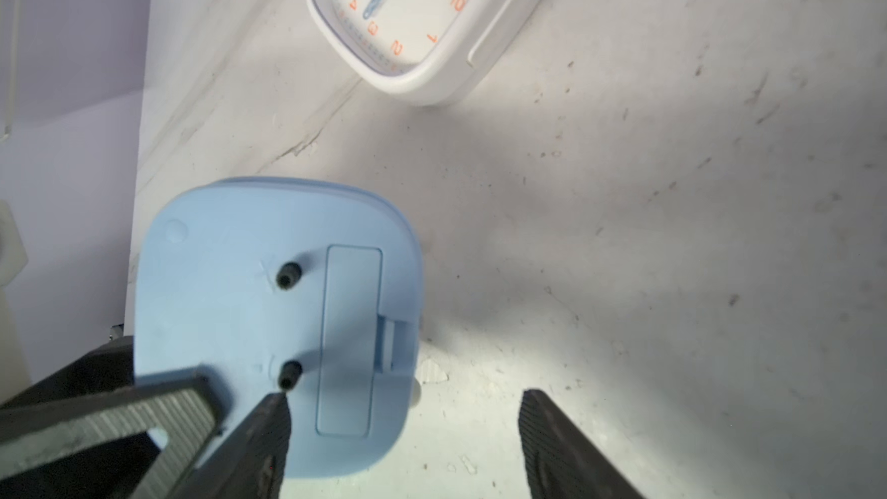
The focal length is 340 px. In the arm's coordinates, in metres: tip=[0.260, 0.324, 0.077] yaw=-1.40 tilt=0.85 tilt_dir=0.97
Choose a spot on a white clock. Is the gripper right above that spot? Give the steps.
White clock: at (425, 0)
Spot straight below the gripper: (493, 357)
Offset right in the picture ≈ -0.011 m
Offset up in the picture ≈ 0.133 m
Picture right, in the arm's axes = (cos(yaw), sin(yaw)) = (cos(-1.40), sin(-1.40)) = (0.170, -0.985)
Picture up, in the arm's axes = (-sin(yaw), cos(yaw)) = (0.985, 0.170)
Move = offset right * picture right + offset up * picture up = -0.011 * (0.170, -0.985) + 0.133 * (0.985, 0.170) = (0.129, 0.033) m
Target = tip + move = (0.260, 0.324) + (0.129, 0.033) = (0.389, 0.357) m
Length of the move = sqrt(0.129^2 + 0.033^2) = 0.133 m
Lined up (within 0.02 m)? 0.133 >= 0.02, so no
